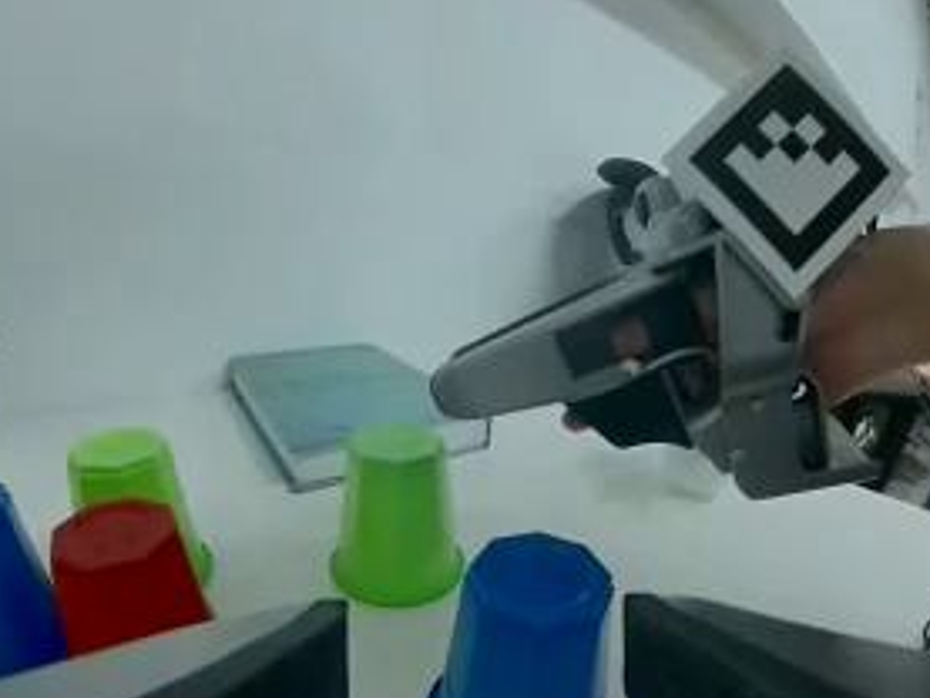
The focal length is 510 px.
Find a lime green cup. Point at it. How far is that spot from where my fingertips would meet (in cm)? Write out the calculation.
Where the fingertips would meet: at (528, 595), depth ≈ 11.0 cm
Lime green cup: at (397, 558), depth ≈ 23.6 cm
Ahead = object depth - fingertip depth = 23.6 - 11.0 = 12.6 cm
Right of the fingertips ≈ -5.5 cm
Down from the fingertips ≈ 4.3 cm
Straight-line distance = √(ahead² + right² + down²) = √(12.6² + (-5.5)² + 4.3²) = 14.4 cm
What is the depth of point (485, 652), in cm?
14.3
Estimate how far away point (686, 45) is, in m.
0.91
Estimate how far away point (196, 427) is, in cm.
40.9
